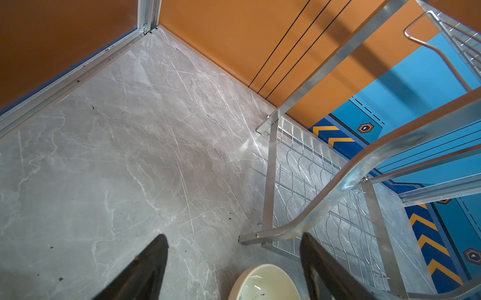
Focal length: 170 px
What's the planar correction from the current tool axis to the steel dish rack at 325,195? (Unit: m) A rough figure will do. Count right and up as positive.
(0.10, -0.04)

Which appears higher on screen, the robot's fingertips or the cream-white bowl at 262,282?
the robot's fingertips

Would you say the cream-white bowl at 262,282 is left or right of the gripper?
right

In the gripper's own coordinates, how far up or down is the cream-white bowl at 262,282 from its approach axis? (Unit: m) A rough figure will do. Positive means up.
-0.21

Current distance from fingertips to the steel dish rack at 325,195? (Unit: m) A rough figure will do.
0.13

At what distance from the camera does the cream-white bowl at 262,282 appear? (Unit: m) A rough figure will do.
0.27

